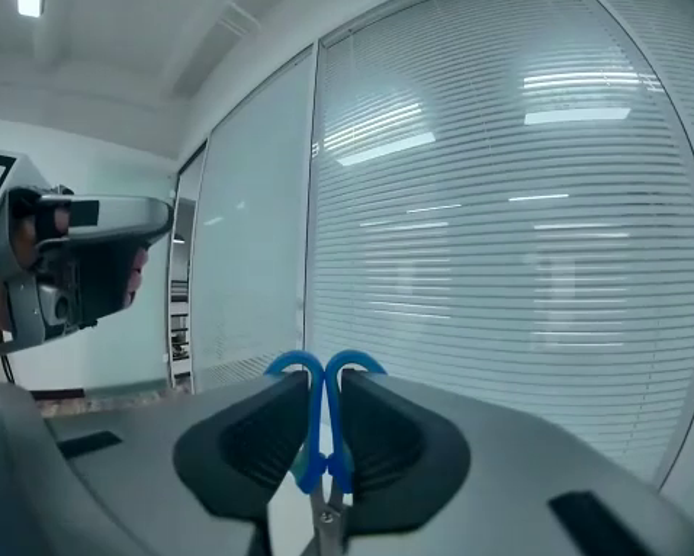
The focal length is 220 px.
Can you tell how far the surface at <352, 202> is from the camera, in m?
The surface at <352, 202> sits about 0.628 m away.
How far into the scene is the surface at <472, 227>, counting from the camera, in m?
Around 0.458 m.
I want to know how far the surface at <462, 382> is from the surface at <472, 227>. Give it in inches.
Just about 13.7 in.
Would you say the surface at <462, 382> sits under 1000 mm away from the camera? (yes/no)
Yes
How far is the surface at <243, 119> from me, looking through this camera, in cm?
It's roughly 98.1 cm from the lens.
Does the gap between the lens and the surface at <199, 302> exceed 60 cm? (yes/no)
Yes
